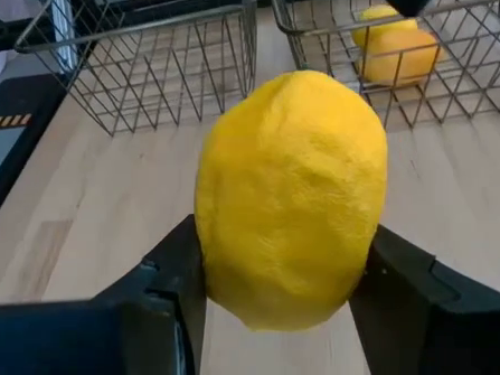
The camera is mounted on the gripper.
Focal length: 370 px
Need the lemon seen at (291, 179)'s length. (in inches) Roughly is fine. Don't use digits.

two inches

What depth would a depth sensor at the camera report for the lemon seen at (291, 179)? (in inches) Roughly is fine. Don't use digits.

three inches

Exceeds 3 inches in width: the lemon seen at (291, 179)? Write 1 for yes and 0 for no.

0

